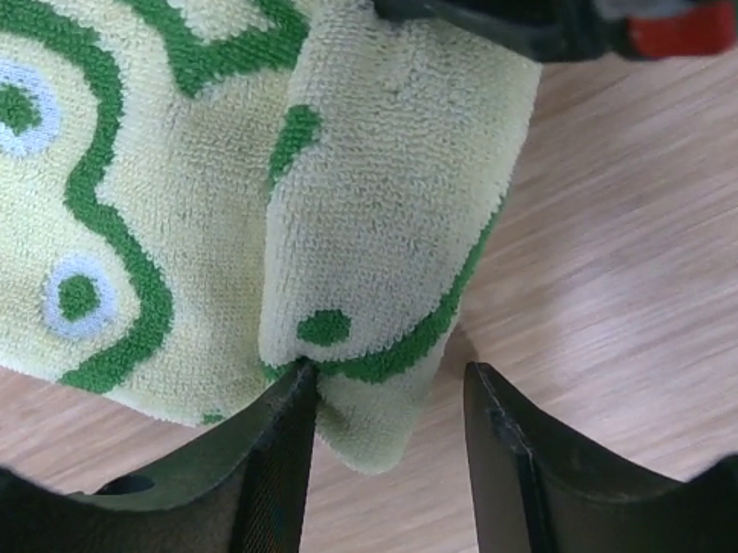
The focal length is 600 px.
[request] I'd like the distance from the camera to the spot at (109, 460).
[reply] 17.9 centimetres
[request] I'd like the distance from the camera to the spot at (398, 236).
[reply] 12.5 centimetres
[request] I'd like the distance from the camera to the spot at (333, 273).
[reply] 12.9 centimetres
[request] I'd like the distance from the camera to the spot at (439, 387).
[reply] 15.4 centimetres
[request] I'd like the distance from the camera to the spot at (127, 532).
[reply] 4.7 centimetres
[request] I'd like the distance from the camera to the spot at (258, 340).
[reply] 14.4 centimetres
